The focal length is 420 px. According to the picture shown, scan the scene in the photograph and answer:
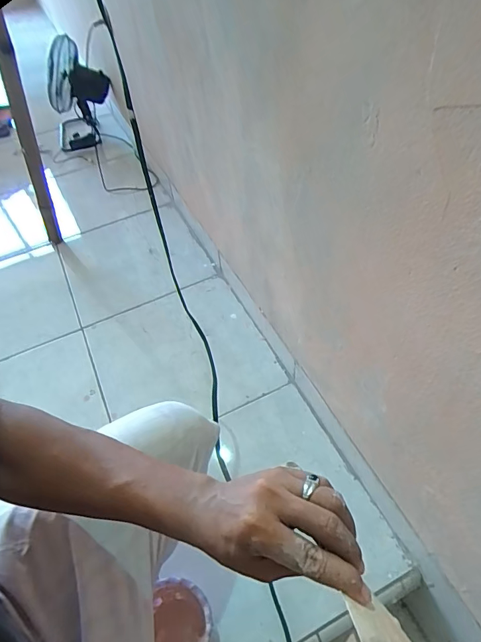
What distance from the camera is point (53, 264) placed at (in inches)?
52.67

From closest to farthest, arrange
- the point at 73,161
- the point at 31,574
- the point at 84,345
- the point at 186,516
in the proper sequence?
the point at 186,516, the point at 31,574, the point at 84,345, the point at 73,161

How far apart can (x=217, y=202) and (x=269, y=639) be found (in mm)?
955

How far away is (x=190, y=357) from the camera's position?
0.988 metres

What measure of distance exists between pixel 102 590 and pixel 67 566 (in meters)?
0.049

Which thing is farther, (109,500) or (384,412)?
(384,412)

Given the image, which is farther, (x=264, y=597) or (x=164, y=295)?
(x=164, y=295)

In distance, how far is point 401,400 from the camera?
53.0 centimetres

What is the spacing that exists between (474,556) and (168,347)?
0.722 m

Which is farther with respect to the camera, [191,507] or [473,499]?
[473,499]

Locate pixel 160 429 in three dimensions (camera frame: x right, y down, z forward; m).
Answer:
(-0.114, 0.155, 0.597)

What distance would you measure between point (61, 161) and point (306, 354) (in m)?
1.293

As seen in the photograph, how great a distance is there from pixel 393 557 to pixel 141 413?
491mm

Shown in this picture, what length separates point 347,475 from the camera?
2.621ft

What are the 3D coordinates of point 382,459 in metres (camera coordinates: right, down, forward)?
(0.225, 0.220, 0.661)

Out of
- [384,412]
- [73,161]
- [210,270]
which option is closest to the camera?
[384,412]

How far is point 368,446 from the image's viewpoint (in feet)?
2.265

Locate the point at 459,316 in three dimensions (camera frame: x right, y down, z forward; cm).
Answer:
(19.6, -0.4, 37.4)

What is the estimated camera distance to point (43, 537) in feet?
1.579

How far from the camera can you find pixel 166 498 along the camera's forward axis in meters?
0.358

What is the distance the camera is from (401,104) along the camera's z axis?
0.339 m

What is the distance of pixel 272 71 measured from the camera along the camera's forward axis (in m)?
0.666

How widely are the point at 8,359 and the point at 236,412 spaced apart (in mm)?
583
